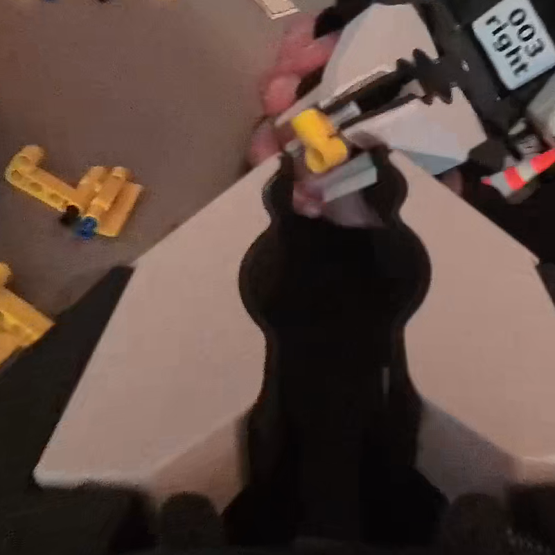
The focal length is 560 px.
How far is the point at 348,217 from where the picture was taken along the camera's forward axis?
29.2 centimetres

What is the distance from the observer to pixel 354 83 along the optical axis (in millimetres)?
145

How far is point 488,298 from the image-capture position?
0.09 metres

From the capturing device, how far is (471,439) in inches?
2.67

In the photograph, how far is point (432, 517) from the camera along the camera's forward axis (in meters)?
0.27

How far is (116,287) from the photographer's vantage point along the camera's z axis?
0.09 meters

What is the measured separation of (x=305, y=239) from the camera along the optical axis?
31.0 cm

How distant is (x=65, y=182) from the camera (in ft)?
0.81

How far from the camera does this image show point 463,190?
1.100 feet
